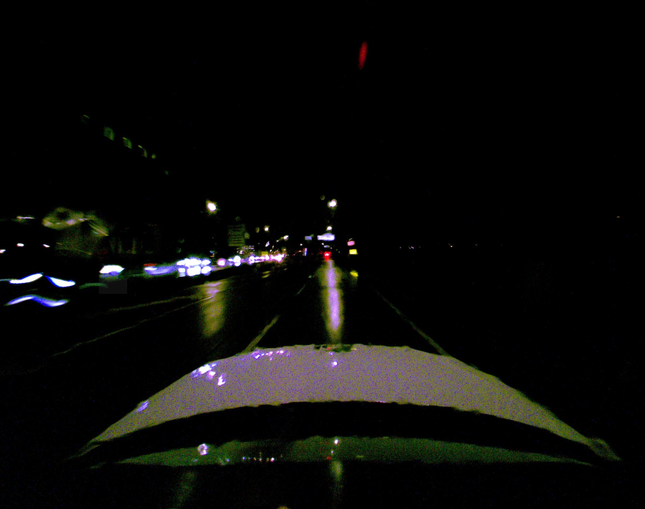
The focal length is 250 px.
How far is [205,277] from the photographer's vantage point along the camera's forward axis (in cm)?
1472

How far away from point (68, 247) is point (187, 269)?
27.4 metres

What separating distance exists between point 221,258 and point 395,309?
19190 millimetres

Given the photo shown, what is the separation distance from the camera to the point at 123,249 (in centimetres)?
4467

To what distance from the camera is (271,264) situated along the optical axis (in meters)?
33.8

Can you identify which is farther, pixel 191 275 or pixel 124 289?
pixel 191 275

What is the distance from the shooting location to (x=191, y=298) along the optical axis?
28.8 ft

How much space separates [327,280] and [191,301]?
2609 inches

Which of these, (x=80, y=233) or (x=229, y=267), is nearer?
(x=229, y=267)

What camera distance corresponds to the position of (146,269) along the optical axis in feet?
71.1

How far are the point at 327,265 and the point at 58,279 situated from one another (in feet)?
210

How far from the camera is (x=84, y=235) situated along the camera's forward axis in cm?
4476

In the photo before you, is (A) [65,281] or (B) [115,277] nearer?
(A) [65,281]

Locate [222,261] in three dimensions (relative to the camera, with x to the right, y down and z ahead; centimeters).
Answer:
(-875, 63, 2231)

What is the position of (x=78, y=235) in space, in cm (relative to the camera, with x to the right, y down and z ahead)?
(-4238, -328, 4464)

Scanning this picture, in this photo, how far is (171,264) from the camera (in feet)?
155

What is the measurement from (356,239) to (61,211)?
95.0 ft

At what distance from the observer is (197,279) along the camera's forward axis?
44.5ft

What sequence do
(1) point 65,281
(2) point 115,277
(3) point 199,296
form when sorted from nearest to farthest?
(3) point 199,296
(1) point 65,281
(2) point 115,277

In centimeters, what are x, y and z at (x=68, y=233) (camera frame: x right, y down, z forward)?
(-4424, -356, 4493)

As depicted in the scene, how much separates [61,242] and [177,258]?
17.9 metres

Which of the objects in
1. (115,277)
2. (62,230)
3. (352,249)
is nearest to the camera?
(115,277)

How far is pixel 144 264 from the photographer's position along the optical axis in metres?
21.7
